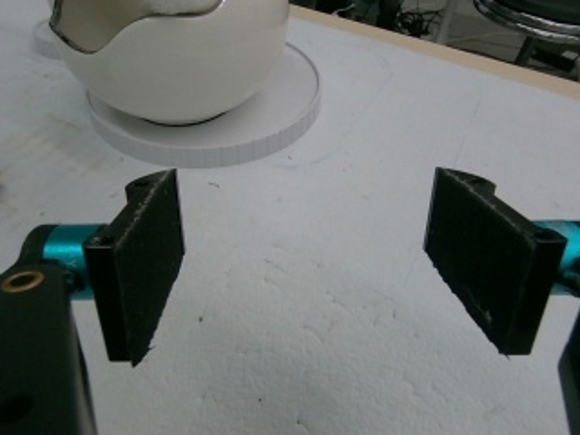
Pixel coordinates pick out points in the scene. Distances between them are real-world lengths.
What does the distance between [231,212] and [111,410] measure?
10.9cm

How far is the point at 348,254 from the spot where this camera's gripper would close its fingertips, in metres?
0.095

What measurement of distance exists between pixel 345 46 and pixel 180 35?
0.218 metres

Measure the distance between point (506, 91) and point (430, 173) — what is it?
134mm

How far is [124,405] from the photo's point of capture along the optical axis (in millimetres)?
148

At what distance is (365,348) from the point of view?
6.71 inches

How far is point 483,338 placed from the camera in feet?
0.583

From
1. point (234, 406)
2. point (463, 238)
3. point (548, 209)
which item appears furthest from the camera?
point (548, 209)

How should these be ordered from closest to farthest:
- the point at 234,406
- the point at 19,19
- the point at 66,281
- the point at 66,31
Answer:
the point at 66,281 < the point at 234,406 < the point at 66,31 < the point at 19,19

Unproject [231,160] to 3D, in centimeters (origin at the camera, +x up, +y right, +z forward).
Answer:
(3.5, -3.6, 24.1)

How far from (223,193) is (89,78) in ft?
0.303

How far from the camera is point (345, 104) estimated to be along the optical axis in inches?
11.61

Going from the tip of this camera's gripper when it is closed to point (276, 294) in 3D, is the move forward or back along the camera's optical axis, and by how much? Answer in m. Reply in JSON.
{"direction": "forward", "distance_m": 0.072}

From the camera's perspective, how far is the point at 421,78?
0.327 meters

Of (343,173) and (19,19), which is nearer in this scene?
(343,173)

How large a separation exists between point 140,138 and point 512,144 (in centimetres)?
24.6

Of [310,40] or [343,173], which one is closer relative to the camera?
[343,173]

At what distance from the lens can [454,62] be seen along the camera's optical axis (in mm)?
354

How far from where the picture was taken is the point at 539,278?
0.251ft

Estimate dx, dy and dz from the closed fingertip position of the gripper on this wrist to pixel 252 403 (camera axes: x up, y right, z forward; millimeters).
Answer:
(-66, -18, 40)

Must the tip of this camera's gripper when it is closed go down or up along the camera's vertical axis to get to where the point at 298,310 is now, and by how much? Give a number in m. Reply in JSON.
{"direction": "down", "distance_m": 0.036}

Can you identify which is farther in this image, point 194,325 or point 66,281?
point 194,325

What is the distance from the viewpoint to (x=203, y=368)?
0.159m

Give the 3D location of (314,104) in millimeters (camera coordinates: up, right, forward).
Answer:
(78, 16, 272)

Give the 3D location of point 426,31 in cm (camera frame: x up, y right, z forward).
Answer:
(85.0, 62.3, 182.0)

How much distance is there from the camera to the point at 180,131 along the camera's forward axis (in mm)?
242

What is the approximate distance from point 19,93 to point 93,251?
28.3cm
